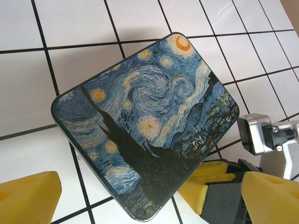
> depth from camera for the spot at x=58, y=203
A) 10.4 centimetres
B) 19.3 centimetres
B) 19.3 centimetres
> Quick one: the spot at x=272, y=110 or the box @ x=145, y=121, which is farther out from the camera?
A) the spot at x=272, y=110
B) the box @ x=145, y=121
A) the spot at x=272, y=110
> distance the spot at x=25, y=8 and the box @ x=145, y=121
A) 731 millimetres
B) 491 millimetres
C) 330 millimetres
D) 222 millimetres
D) 222 millimetres
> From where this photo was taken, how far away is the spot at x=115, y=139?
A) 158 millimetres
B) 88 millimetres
A) 158 millimetres
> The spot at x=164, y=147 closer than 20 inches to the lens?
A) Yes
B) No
A) Yes
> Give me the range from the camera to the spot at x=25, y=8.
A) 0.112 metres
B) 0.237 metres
B) 0.237 metres
